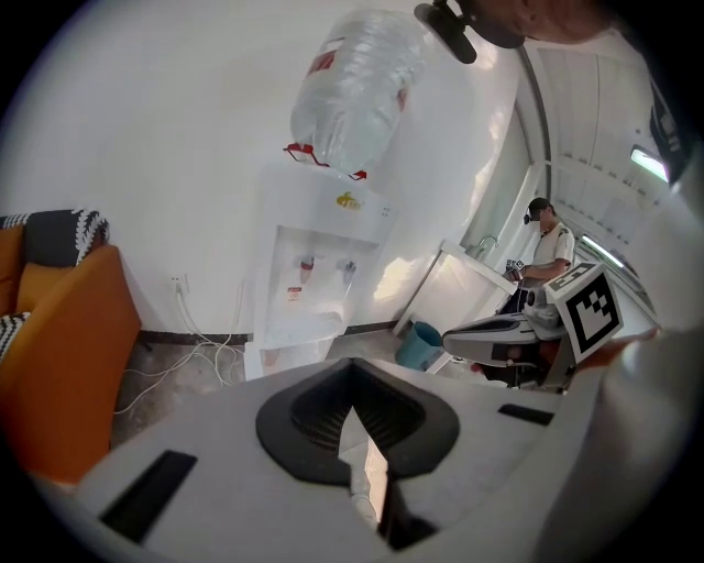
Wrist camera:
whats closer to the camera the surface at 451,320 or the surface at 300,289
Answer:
the surface at 300,289
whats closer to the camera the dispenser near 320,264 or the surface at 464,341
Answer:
the surface at 464,341
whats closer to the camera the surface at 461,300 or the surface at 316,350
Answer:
the surface at 316,350
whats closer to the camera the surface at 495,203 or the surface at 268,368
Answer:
the surface at 268,368
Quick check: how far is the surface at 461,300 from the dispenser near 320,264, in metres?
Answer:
about 0.946 metres
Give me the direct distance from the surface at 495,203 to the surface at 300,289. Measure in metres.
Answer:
about 2.032 metres
